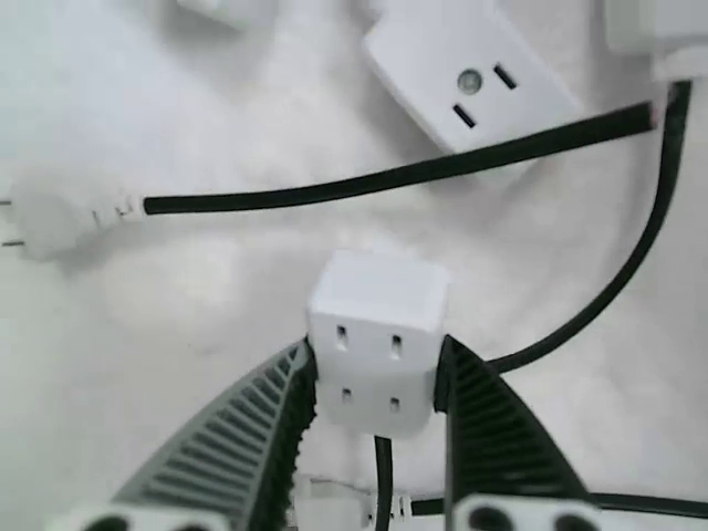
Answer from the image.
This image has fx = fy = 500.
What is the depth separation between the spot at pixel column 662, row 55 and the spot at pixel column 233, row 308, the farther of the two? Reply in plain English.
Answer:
Depth difference is 2.9 cm.
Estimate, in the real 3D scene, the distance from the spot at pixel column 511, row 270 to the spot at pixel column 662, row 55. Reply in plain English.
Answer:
Estimated: 5.8 cm.
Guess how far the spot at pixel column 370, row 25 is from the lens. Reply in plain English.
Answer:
The spot at pixel column 370, row 25 sits about 11.6 cm away.
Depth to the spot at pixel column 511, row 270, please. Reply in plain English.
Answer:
It's about 13.2 cm away.
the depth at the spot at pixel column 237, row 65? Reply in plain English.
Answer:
I'd estimate 11.8 cm.
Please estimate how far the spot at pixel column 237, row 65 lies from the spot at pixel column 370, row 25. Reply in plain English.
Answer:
~3.2 cm
